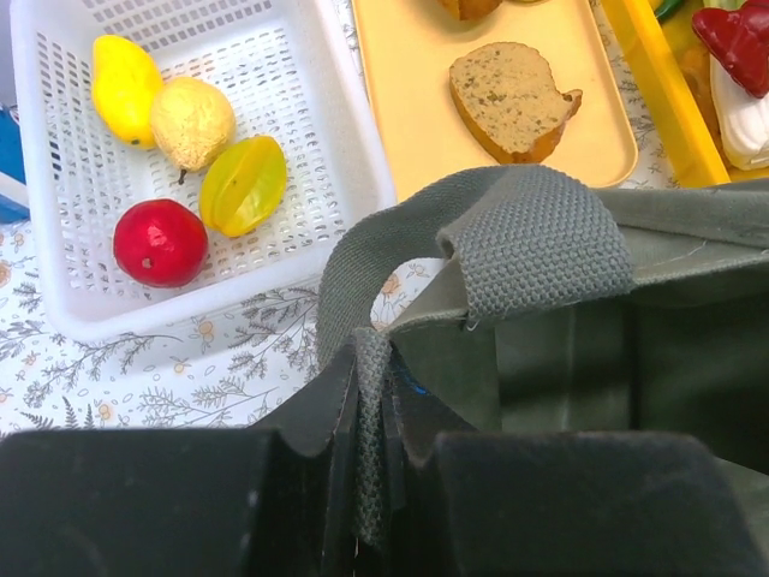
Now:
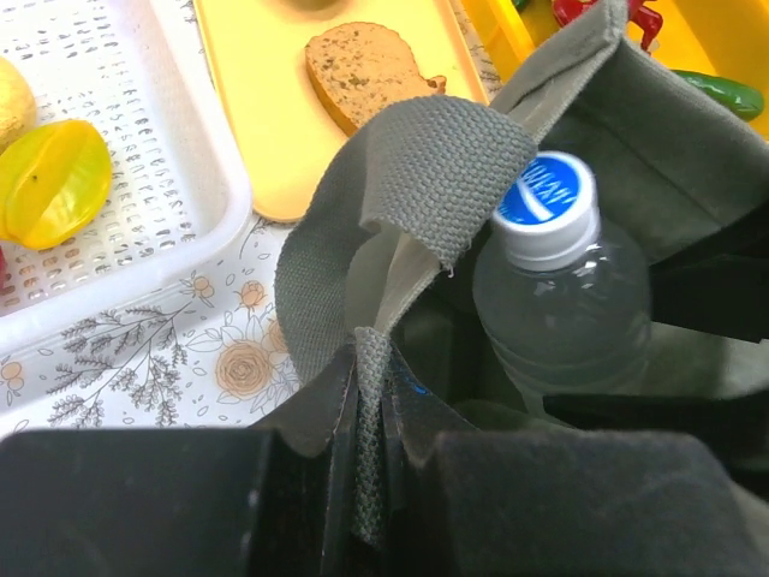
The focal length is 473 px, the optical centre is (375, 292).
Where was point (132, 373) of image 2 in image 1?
[289, 339]
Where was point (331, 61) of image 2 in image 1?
[472, 80]
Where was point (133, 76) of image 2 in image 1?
[306, 98]
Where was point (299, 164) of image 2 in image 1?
[437, 171]
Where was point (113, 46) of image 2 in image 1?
[292, 73]
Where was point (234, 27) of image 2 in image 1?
[390, 51]
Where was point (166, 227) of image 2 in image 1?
[323, 223]
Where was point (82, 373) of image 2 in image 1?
[253, 335]
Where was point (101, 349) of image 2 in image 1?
[268, 318]
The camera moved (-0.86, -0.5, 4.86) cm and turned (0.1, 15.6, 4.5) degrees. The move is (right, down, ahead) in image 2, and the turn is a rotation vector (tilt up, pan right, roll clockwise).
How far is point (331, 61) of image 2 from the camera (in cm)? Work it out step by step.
In image 1: (472, 80)
Lens distortion: small
Corrected for the turn = (472, 80) rotated by (-0.1, -15.6, -4.5) degrees = (325, 82)
Parallax in y = 82 - 61 = 21 px
Pixels from centre = 82 - 292 = -210 px
Depth = (focal length * move down - pixels from centre * move ahead) / parallax = (473 * (-0.5) - (-210) * 4.86) / 21 = (-236.5 - (-1020.6)) / 21 = 784.1 / 21 = 37.3 cm
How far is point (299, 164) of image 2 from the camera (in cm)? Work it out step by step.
In image 1: (437, 171)
Lens distortion: small
Corrected for the turn = (437, 171) rotated by (-0.1, -15.6, -4.5) degrees = (298, 172)
Parallax in y = 172 - 164 = 8 px, too small to triangulate
Estimated depth ≈ 38.0 cm
